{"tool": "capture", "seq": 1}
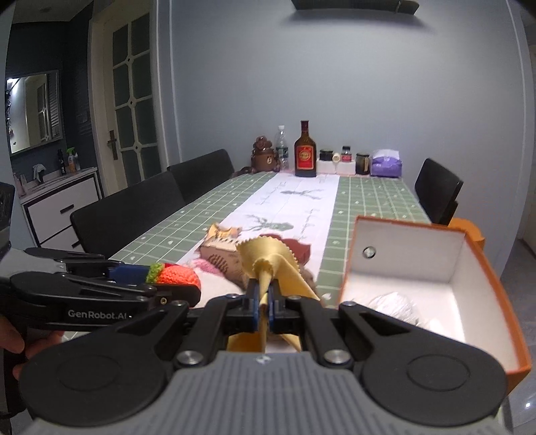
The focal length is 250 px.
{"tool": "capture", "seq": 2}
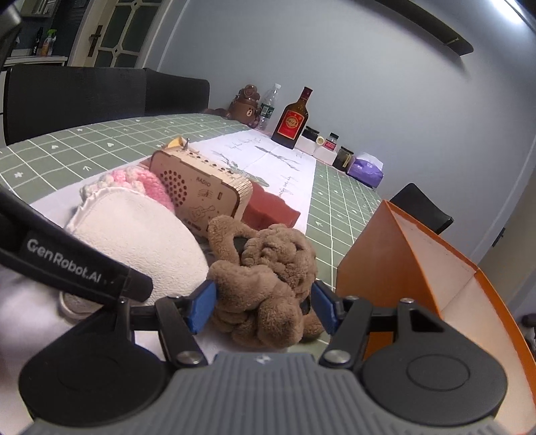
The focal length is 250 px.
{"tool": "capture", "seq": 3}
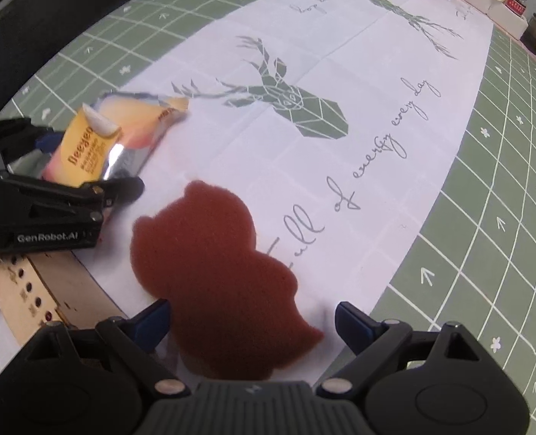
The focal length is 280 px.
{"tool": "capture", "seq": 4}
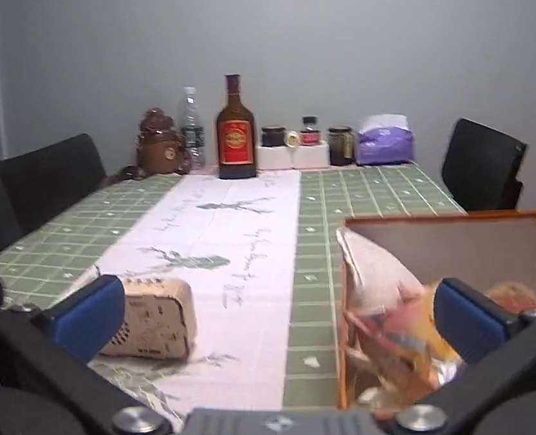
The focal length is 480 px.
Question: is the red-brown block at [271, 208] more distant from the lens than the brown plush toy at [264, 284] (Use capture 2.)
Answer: Yes

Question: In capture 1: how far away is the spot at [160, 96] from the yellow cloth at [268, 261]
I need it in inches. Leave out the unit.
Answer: 61

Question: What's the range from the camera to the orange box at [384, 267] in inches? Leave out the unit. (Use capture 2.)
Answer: 8

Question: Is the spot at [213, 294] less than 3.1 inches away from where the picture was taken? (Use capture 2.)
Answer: No

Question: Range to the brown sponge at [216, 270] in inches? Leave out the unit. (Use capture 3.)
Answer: 6

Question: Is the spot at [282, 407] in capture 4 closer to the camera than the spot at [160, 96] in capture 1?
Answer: Yes

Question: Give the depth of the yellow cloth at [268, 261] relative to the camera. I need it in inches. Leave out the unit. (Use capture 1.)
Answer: 6

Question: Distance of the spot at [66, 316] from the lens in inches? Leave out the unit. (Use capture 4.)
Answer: 4

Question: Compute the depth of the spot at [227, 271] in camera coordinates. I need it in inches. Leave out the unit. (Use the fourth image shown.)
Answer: 26

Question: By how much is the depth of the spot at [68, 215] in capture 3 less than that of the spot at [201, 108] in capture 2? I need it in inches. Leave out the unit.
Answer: 31

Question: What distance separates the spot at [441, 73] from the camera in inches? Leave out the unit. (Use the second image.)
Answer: 31

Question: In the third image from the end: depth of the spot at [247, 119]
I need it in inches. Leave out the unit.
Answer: 39

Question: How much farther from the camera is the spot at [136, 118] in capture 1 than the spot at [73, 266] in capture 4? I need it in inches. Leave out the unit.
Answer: 35

